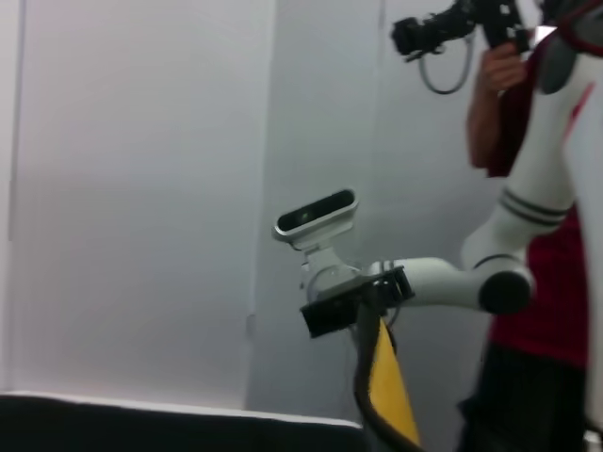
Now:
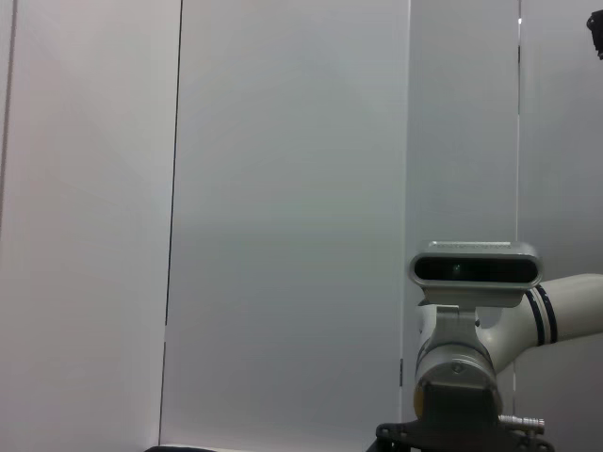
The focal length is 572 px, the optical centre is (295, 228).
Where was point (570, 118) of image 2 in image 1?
[412, 105]
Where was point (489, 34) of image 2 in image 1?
[349, 14]
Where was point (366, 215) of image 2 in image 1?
[223, 182]
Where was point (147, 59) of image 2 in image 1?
out of view
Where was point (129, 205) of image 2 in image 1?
out of view
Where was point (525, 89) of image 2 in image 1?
[376, 74]
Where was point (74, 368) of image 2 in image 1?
out of view
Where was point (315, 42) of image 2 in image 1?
out of view
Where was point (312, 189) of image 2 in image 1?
[169, 152]
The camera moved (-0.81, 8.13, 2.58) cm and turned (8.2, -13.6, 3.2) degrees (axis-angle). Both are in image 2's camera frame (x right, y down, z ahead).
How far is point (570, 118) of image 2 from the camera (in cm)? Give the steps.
Same point in image 1: (412, 105)
Lens distortion: small
With the camera's turn undone = (412, 105) rotated by (-8.2, 13.6, -3.2) degrees = (554, 172)
Disparity in y = 172 − 118 = 54 px
Pixels from centre = 172 − 228 = -56 px
Depth = (focal length × move down − pixels from centre × move ahead) / disparity = (572 × 8.13 − (-56) × 2.58) / 54 = (4650.36 − (-144.48)) / 54 = 4794.84 / 54 = 88.8 cm
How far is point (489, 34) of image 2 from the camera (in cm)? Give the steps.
Same point in image 1: (349, 14)
Lens distortion: small
With the camera's turn undone = (349, 14) rotated by (-8.2, 13.6, -3.2) degrees = (476, 89)
Disparity in y = 89 − 34 = 55 px
Pixels from centre = 89 − 228 = -139 px
Depth = (focal length × move down − pixels from centre × move ahead) / disparity = (572 × 8.13 − (-139) × 2.58) / 55 = (4650.36 − (-358.62)) / 55 = 5008.98 / 55 = 91.1 cm
